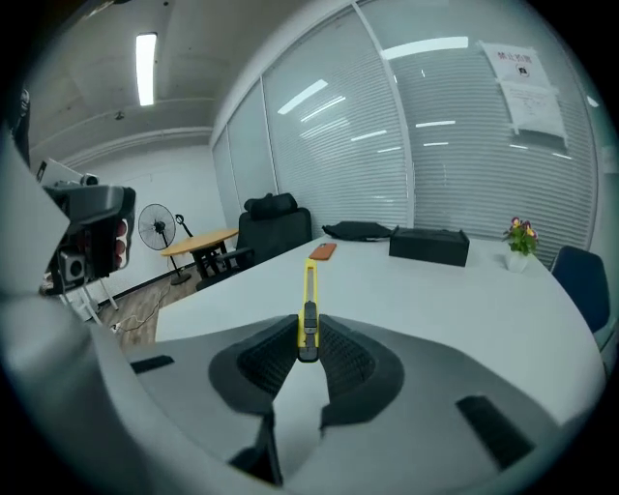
Operator: Please report the distance between the lens and pixel <286, 117>.
a) 152cm
b) 92cm
Robot: b
Operator: Which is the more distant of pixel <187, 241> and pixel <182, 218>?
a) pixel <187, 241>
b) pixel <182, 218>
Robot: b
Operator: What's the as-the-crow-flies distance from pixel <286, 117> to pixel <413, 264>?
a) 255cm
b) 66cm
c) 129cm
Robot: c
Operator: Would pixel <193, 132> be farther from the viewpoint than pixel <361, 184>?
a) No
b) Yes
Robot: b
Operator: depth check: pixel <231, 215> beyond pixel <413, 264>?
a) Yes
b) No
Robot: a
